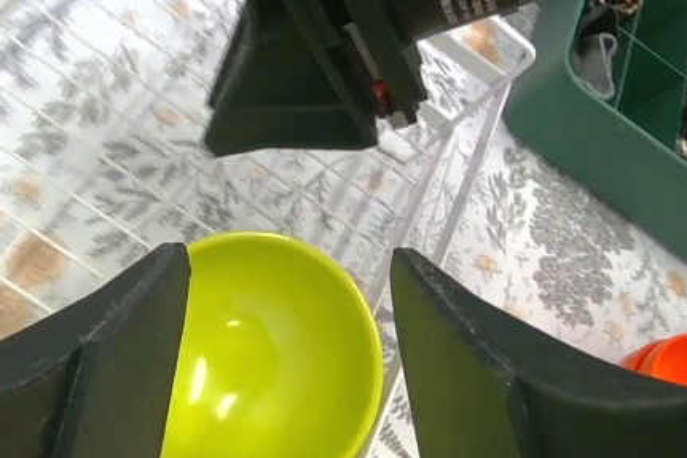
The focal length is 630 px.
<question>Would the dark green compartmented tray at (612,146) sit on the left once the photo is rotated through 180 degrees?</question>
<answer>yes</answer>
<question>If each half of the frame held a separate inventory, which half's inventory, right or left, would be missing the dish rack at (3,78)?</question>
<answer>right</answer>
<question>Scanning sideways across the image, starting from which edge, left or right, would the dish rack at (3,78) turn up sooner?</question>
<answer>left</answer>
